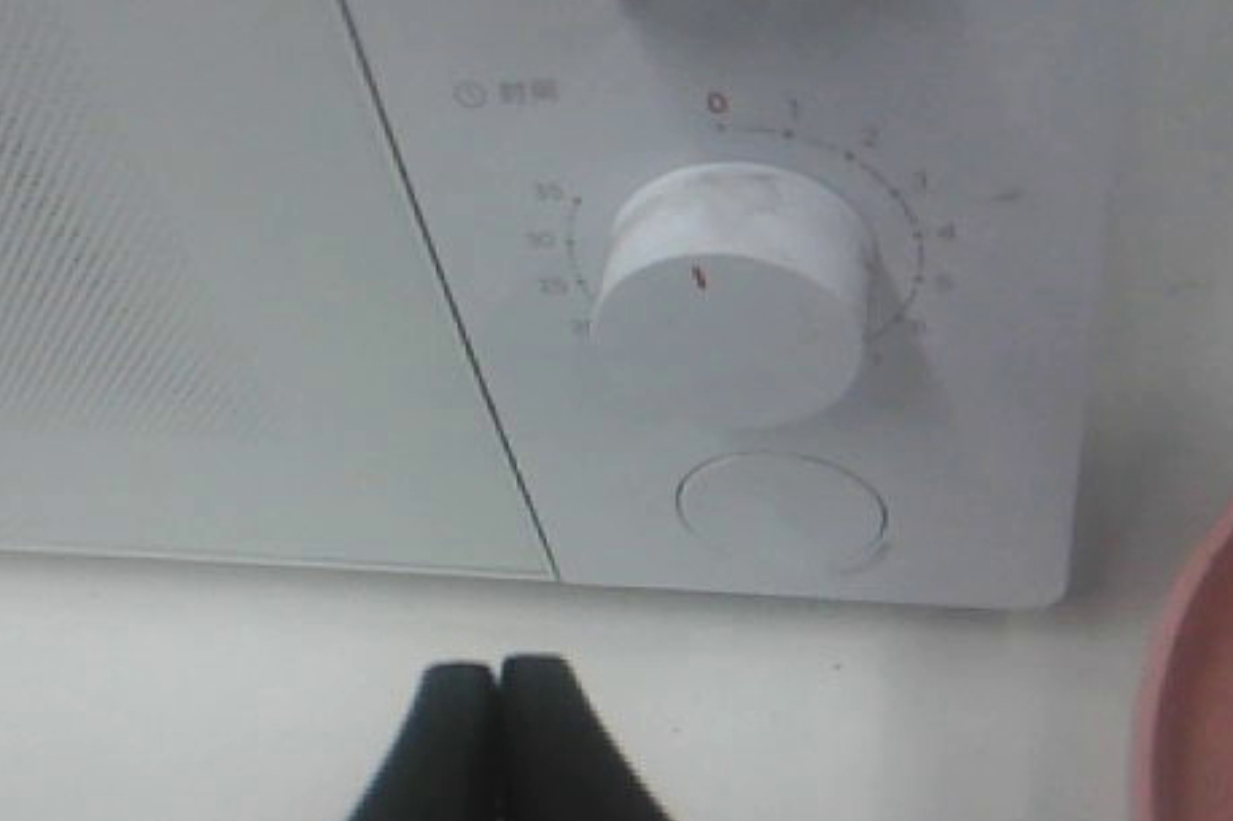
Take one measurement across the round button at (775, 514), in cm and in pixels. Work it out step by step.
True size ≈ 3.5 cm
Edges: (679, 514), (884, 514)
Apparent size = 884 - 679 = 205 px
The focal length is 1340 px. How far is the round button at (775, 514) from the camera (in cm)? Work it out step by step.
Depth = focal length × true size / apparent size = 1340 × 3.5 / 205 = 22.9 cm
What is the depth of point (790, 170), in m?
0.175
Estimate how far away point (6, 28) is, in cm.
18.9
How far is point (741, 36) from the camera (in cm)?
16.1
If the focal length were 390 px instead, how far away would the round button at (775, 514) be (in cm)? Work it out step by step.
Depth = focal length × true size / apparent size = 390 × 3.5 / 205 = 6.7 cm
